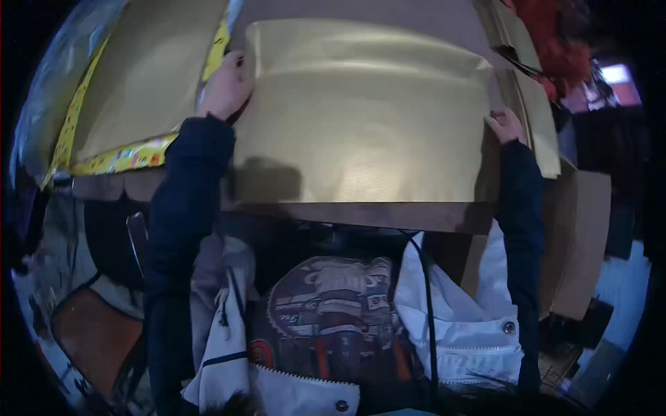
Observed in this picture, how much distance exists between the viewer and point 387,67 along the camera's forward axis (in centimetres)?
31.4

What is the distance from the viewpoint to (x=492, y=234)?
28.4 centimetres

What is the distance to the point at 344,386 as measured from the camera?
0.127m

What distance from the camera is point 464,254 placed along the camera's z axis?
51.1 centimetres

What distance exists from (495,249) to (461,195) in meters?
0.120

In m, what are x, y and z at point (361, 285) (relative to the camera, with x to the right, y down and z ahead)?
(0.031, 0.081, 0.214)

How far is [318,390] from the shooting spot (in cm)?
12.3

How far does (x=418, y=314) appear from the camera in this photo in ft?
0.567

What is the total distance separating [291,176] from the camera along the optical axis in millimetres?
321

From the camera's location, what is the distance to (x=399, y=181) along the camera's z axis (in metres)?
0.334

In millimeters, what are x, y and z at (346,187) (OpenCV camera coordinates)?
(21, -33, 329)

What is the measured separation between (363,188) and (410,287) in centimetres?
16.9

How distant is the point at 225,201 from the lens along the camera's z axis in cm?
31.1

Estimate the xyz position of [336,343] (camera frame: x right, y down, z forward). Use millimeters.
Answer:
(4, 118, 160)

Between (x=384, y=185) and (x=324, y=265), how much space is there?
156 millimetres
